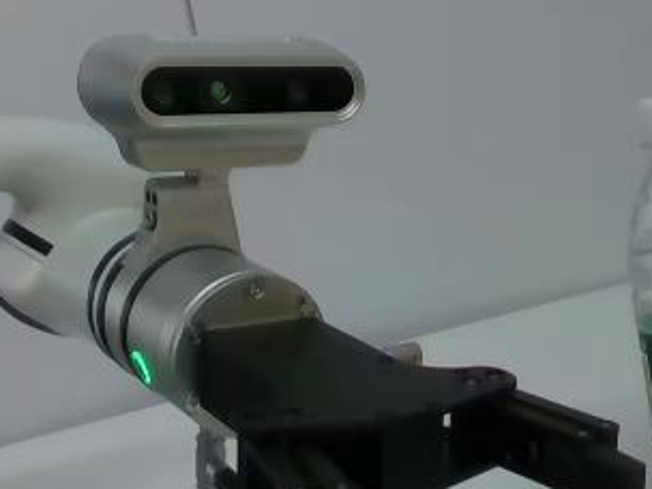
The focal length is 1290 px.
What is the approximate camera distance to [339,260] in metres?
0.924

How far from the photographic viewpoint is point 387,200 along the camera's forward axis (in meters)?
0.926

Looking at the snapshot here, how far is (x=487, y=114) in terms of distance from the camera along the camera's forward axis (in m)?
0.935

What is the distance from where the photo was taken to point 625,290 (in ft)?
3.136

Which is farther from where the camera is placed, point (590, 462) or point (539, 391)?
point (539, 391)

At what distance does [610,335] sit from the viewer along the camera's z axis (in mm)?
844

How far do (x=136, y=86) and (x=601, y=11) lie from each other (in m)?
0.593

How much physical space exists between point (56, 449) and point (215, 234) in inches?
15.48

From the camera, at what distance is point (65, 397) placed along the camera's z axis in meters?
0.882

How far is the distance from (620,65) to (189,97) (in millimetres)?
582

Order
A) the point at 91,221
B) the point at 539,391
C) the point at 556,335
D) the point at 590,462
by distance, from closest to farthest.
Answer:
the point at 590,462 < the point at 91,221 < the point at 539,391 < the point at 556,335

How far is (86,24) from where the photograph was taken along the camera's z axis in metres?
0.862

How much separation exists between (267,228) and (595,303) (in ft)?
0.796

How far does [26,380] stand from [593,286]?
0.414m

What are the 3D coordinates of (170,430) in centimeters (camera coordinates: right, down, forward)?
(-9.7, 11.7, 82.3)

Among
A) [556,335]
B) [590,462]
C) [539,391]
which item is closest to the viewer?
[590,462]

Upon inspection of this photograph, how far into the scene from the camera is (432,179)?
93.1cm

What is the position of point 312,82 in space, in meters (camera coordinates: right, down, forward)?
(-0.005, -0.057, 0.455)

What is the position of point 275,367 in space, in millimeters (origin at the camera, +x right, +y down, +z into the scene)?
(-15, 38, 401)

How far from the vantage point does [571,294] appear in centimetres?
96.7

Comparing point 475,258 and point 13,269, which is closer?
point 13,269

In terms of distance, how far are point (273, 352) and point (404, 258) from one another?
525mm
